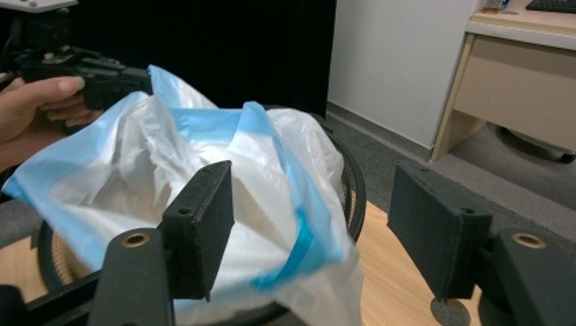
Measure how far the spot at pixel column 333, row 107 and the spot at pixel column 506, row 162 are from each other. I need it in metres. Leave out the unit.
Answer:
1.04
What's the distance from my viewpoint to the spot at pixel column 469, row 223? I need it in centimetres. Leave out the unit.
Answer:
7
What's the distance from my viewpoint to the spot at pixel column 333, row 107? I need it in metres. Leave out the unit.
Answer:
2.04
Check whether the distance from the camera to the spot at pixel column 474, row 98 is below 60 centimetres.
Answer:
Nope.
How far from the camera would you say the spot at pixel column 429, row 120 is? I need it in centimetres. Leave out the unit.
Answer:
152
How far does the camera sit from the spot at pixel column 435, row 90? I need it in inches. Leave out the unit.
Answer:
56
